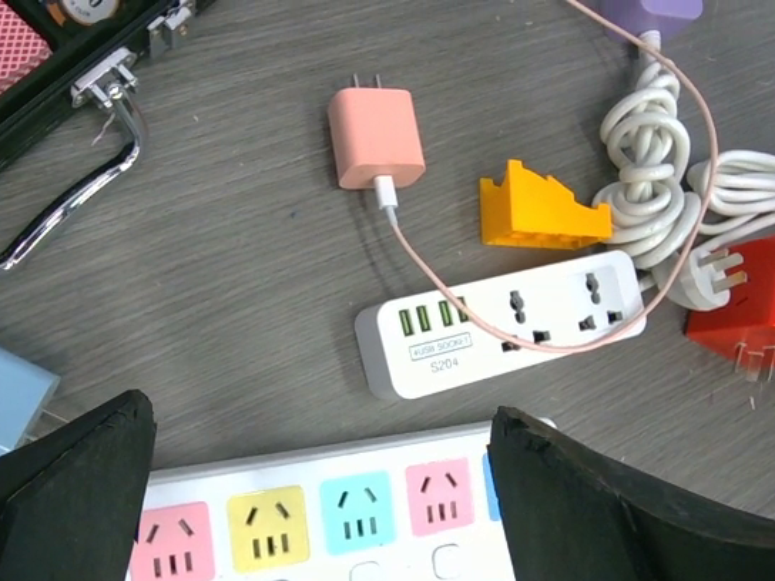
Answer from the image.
Q: Reading this photo left to right like a line of text, which comes first, the white power strip at (302, 541) or the yellow block at (533, 217)?
A: The white power strip.
Q: To guard the yellow block at (533, 217) against a sideways collision with the white power strip at (302, 541), on which side of the yellow block at (533, 217) should a bumper go, left or right?
A: Left.
